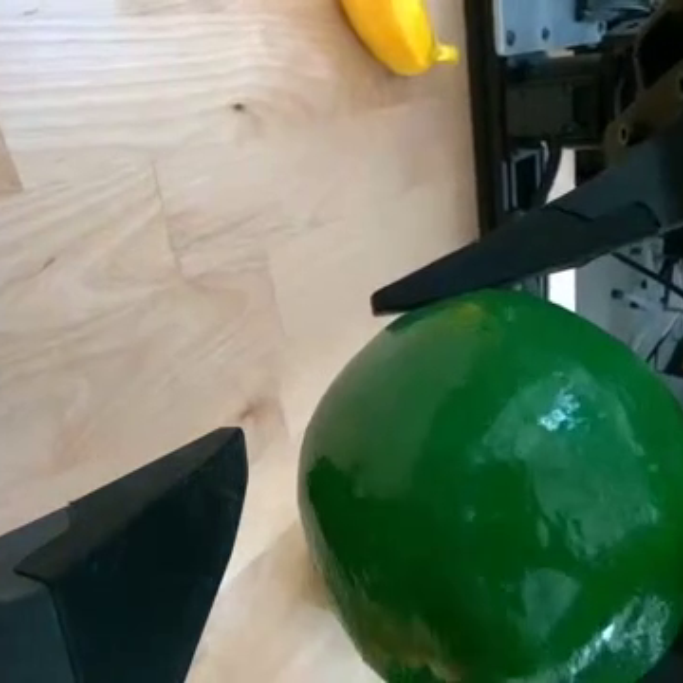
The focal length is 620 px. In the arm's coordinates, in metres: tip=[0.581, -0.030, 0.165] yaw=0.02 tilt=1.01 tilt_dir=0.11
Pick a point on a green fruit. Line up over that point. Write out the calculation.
Green fruit: pixel (503, 499)
Where the gripper would land: (11, 336)
Gap right in the picture ≈ -0.023 m, ignoring height (the point only appears right of the landing spot because of the viewpoint)
Gap up in the picture ≈ 0.007 m, ignoring height (the point only appears below the landing spot because of the viewpoint)
Picture right, in the arm's axes = (cos(yaw), sin(yaw)) = (cos(0.02), sin(0.02)) = (1.000, 0.020)
Picture up, in the arm's axes = (-sin(yaw), cos(yaw)) = (-0.020, 1.000)
Move = gap right * picture right + gap up * picture up = -0.023 * (1.000, 0.020) + 0.007 * (-0.020, 1.000) = (-0.023, 0.007) m
New position = tip + move = (0.581, -0.030) + (-0.023, 0.007) = (0.558, -0.023) m
Distance to move = sqrt((-0.023)^2 + 0.007^2) = 0.024 m
Already lined up (within 0.02 m)? 0.024 >= 0.02, so no
